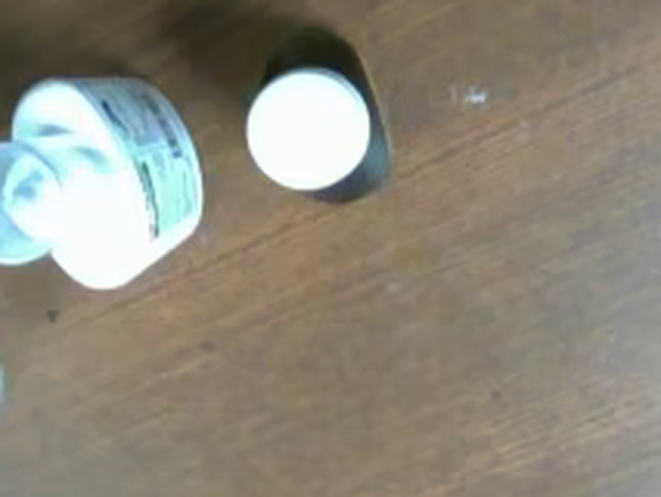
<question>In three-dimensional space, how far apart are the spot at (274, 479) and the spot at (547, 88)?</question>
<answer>Approx. 17.3 centimeters.</answer>
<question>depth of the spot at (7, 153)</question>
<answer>Approx. 25.8 centimeters.</answer>
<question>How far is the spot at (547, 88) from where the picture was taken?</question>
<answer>Approx. 35.4 centimeters.</answer>
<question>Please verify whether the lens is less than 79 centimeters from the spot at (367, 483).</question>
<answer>Yes.</answer>
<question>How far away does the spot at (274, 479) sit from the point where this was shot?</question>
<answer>Approx. 39.0 centimeters.</answer>
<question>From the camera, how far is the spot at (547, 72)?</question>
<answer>Approx. 35.3 centimeters.</answer>
